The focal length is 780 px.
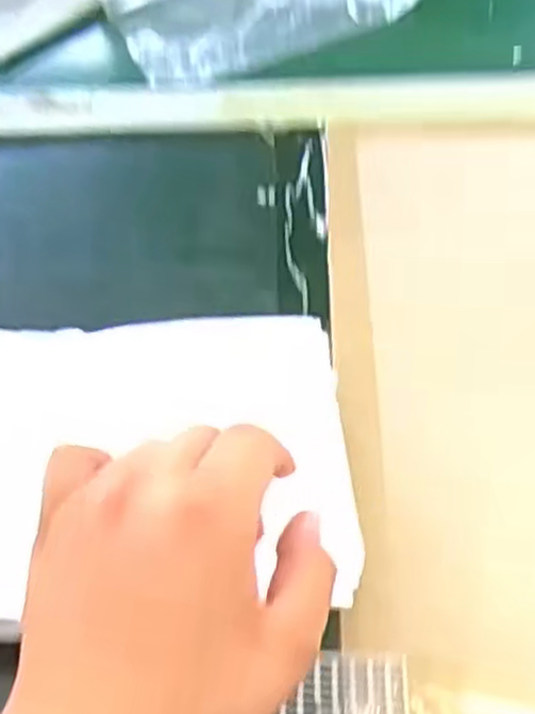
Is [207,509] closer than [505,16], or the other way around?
[207,509]

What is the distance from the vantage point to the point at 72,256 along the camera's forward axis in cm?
48.1

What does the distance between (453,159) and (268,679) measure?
1.275ft

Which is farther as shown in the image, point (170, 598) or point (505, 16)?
point (505, 16)

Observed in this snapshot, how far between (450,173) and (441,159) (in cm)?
1.2

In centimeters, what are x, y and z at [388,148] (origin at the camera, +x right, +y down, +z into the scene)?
(7.8, -13.4, 53.1)

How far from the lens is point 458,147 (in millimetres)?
540

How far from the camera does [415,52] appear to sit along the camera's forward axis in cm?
59.9

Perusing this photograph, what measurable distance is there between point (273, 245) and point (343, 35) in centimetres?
20.8

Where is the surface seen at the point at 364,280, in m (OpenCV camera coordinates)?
(0.057, -0.044, 0.476)

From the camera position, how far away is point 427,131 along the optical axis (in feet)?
1.78

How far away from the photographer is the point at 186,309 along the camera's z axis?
0.47 metres

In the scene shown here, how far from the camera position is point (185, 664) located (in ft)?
0.76

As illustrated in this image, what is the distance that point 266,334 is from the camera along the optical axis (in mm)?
395

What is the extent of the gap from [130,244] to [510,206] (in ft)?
0.80

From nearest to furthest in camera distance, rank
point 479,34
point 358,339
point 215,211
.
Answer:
point 358,339 → point 215,211 → point 479,34

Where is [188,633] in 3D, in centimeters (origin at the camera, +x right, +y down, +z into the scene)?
(-2.4, 8.5, 23.4)

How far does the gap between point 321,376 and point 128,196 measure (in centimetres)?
19.4

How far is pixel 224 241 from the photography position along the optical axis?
1.619 ft

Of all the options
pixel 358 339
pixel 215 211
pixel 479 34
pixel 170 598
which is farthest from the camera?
pixel 479 34

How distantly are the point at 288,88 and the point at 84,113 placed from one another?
143 millimetres

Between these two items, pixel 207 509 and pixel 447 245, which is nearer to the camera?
pixel 207 509

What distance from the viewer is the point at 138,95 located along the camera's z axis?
0.57 m
